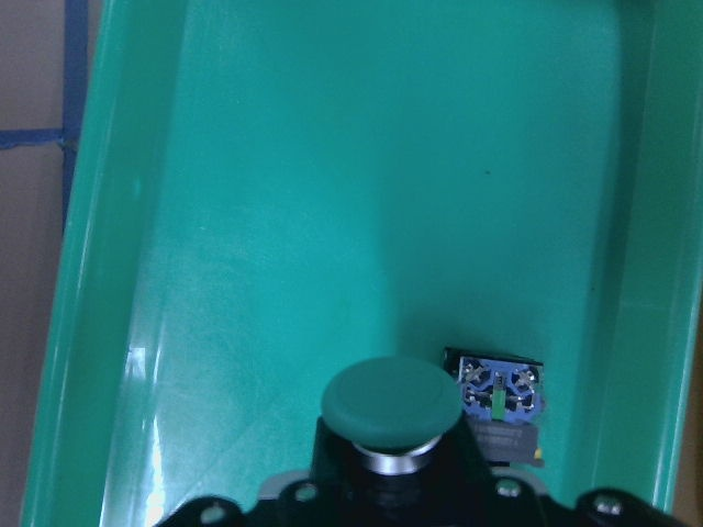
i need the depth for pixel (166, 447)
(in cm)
21.9 centimetres

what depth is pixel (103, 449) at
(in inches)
8.5 inches

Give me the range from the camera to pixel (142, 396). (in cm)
21.9 centimetres

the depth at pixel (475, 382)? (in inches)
7.7 inches

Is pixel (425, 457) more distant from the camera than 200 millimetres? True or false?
false

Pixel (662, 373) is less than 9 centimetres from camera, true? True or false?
false

